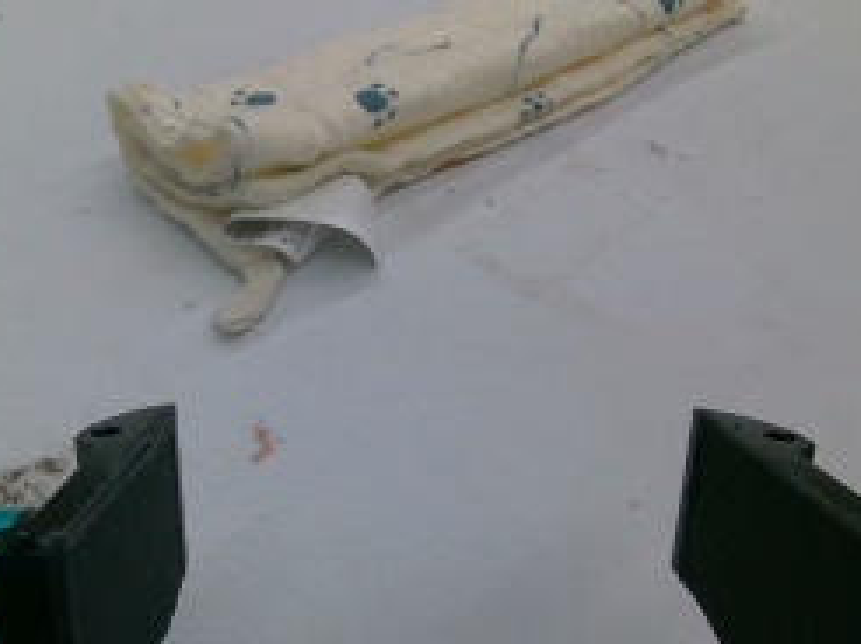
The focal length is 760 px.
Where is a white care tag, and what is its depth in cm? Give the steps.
Location: (292, 225)
Opposite edges: (225, 229), (375, 217)
Span in pixels = √((375 - 225)² + (229 - 217)²) = 150 px
True span ≈ 4.5 cm
Depth = focal length · true span / span in pixels = 760 · 4.5 / 150 = 22.8 cm
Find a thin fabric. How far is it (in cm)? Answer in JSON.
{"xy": [400, 99], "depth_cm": 23.3}
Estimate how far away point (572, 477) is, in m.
0.180
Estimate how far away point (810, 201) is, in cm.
25.6
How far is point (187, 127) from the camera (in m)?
0.216
